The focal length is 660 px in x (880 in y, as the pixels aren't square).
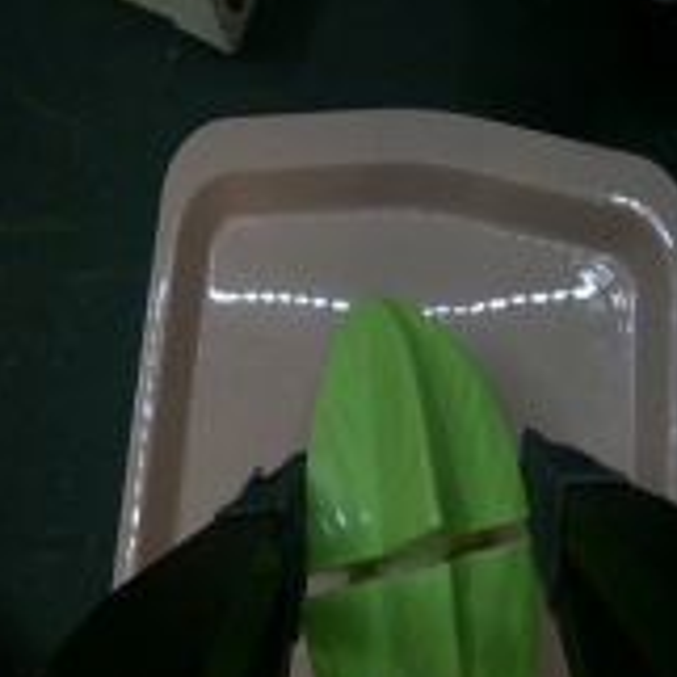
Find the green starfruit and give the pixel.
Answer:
(418,557)

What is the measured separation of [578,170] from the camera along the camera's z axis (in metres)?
0.18

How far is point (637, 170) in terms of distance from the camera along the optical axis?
0.18 metres

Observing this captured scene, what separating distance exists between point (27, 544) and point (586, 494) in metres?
0.16

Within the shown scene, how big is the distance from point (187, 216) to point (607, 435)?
0.13m

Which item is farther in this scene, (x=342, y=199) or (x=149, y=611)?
(x=342, y=199)

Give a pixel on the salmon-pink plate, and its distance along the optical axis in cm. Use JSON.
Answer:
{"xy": [224, 241], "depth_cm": 20.1}

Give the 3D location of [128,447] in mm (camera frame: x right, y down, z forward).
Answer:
(-61, 24, 197)

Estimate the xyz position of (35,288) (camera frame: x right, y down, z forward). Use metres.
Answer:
(-0.093, -0.011, 0.211)

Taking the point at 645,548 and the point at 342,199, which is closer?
the point at 645,548

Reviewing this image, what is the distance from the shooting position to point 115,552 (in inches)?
7.58

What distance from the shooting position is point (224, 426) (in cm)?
19.2

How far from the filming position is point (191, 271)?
196 mm

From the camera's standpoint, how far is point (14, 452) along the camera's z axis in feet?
0.67

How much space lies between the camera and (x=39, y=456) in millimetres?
201

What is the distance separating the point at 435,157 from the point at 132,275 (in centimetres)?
9.4

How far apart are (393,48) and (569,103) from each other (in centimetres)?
5.4

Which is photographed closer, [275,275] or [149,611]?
[149,611]

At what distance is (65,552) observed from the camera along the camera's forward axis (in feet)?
0.64
